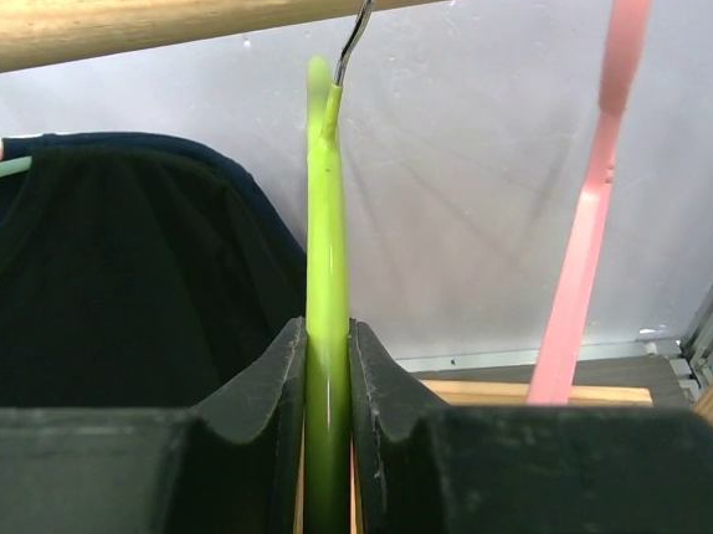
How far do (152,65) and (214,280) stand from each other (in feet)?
0.60

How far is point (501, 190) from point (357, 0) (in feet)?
1.23

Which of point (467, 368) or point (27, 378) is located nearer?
point (27, 378)

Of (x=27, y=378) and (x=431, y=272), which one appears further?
(x=431, y=272)

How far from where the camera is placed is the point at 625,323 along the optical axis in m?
0.64

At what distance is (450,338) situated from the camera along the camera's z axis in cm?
67.0

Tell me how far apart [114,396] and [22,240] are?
0.13 meters

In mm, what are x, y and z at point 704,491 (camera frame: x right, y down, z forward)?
(22, 14, 31)

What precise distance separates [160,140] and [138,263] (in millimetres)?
91

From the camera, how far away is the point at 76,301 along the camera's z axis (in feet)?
1.00

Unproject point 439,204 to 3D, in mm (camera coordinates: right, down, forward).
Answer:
(83, -63, 495)

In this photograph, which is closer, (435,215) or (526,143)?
(526,143)

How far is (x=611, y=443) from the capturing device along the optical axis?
3.3cm

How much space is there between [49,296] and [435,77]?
1.061 feet

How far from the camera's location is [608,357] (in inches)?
25.74

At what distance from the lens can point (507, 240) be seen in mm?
529

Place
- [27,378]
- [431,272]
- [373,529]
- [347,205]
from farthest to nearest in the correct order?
[431,272] → [347,205] → [27,378] → [373,529]

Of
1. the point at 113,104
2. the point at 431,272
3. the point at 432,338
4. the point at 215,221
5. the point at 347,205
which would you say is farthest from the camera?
the point at 432,338

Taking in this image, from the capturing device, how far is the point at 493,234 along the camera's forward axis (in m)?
0.52

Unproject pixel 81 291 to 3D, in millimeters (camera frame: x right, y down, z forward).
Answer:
(-178, 16, 305)

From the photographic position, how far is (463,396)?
593mm

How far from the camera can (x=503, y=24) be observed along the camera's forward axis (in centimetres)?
36.5

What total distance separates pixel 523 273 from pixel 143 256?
0.41 m
